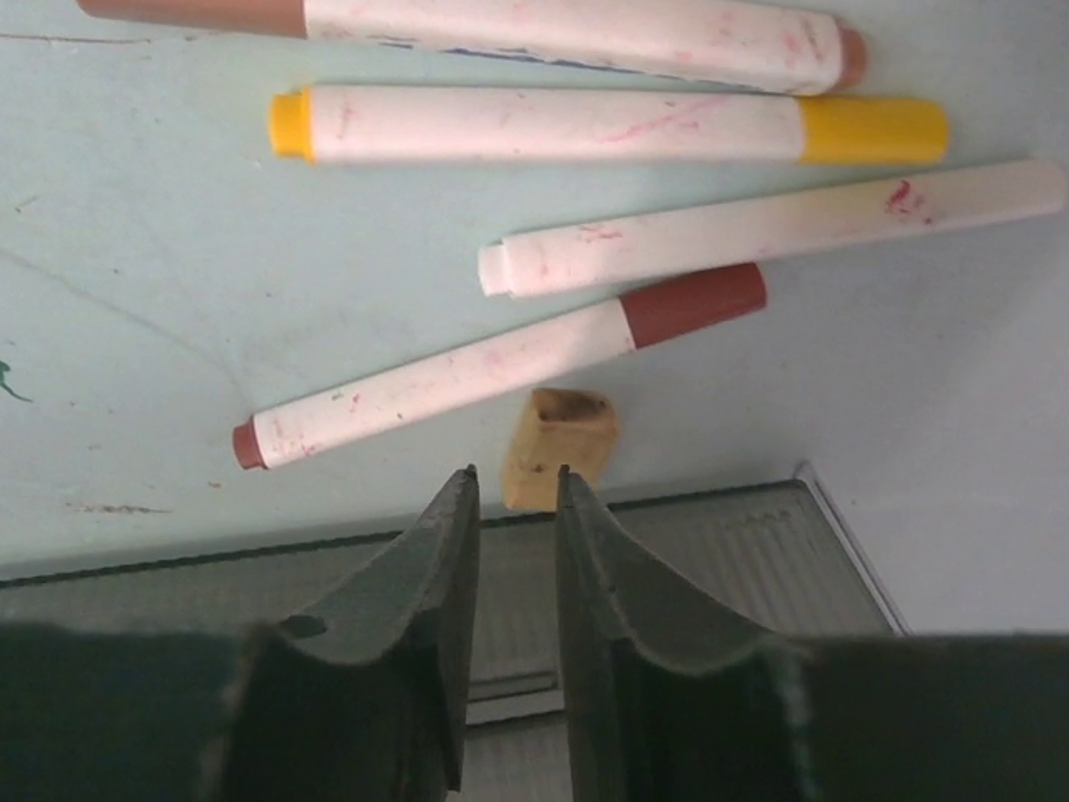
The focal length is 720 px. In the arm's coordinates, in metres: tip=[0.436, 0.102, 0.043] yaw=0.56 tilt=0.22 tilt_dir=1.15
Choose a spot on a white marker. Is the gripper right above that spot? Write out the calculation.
White marker: pixel (667, 243)
Spot straight below the gripper: (498, 406)
Error right in the image ≈ 0.035 m
Error up in the image ≈ 0.039 m
Image right, in the arm's axes = (cos(yaw), sin(yaw)) = (cos(0.56), sin(0.56)) = (0.847, 0.531)
Image up, in the arm's axes = (-sin(yaw), cos(yaw)) = (-0.531, 0.847)
Move = error right × image right + error up × image up = 0.035 × (0.847, 0.531) + 0.039 × (-0.531, 0.847) = (0.009, 0.052) m
Goal = tip + move = (0.436, 0.102) + (0.009, 0.052) = (0.445, 0.154) m
Length of the move = √(0.009² + 0.052²) = 0.053 m
Lined up (within 0.02 m)? 0.053 ≥ 0.02, so no
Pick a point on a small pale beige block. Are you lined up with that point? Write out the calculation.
Small pale beige block: pixel (568, 426)
Spot straight below the gripper: (498, 406)
Error right in the image ≈ 0.014 m
Error up in the image ≈ 0.004 m
Image right, in the arm's axes = (cos(yaw), sin(yaw)) = (cos(0.56), sin(0.56)) = (0.847, 0.531)
Image up, in the arm's axes = (-sin(yaw), cos(yaw)) = (-0.531, 0.847)
Move = error right × image right + error up × image up = 0.014 × (0.847, 0.531) + 0.004 × (-0.531, 0.847) = (0.010, 0.011) m
Goal = tip + move = (0.436, 0.102) + (0.010, 0.011) = (0.446, 0.113) m
Length of the move = √(0.010² + 0.011²) = 0.015 m
Lined up (within 0.02 m)? 0.015 < 0.02, so yes
